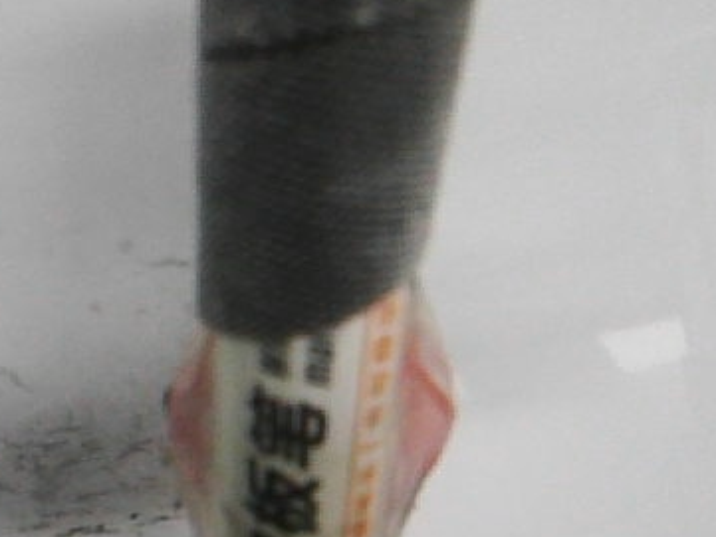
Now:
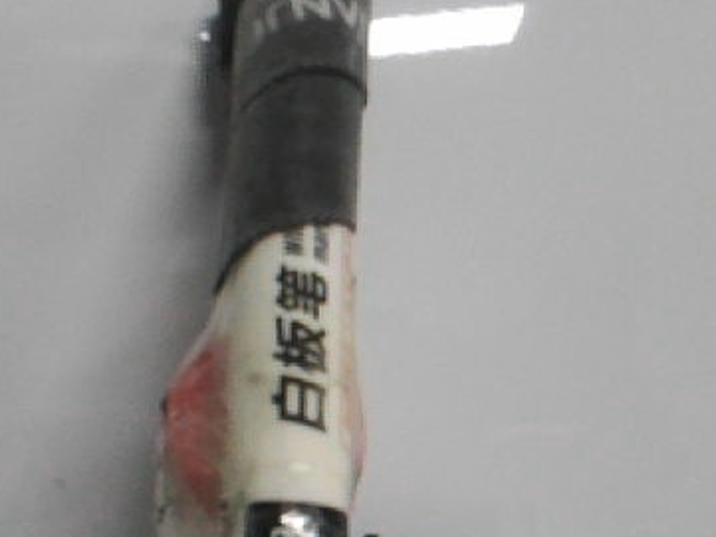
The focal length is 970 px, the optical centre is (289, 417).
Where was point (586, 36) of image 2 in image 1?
out of view
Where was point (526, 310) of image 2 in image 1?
out of view
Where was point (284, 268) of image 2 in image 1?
moved
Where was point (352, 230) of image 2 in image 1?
moved
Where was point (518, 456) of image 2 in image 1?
out of view
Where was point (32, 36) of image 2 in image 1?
out of view
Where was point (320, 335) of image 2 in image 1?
moved
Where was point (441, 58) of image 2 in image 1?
out of view
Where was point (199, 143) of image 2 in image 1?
out of view
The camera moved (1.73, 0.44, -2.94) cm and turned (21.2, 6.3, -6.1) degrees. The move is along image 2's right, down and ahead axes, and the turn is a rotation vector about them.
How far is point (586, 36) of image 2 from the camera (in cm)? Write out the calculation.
In image 1: out of view, so can't triangulate
Depth by eye ≈ 15.8 cm
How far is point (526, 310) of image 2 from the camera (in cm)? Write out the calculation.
In image 1: out of view, so can't triangulate
Depth by eye ≈ 17.0 cm
